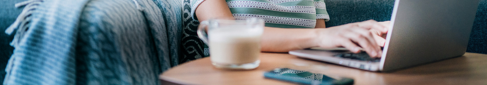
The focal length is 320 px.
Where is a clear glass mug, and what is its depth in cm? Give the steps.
Pixel: (232, 42)
Opposite edges: (197, 31), (260, 49)
Apparent span = √((260 - 197)² + (49 - 31)²) = 66 px
Real span ≈ 11.5 cm
Depth = focal length × real span / apparent span = 320 × 11.5 / 66 = 55.8 cm
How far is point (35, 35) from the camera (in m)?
0.61
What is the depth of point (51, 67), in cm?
61.0
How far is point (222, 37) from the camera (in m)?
0.56
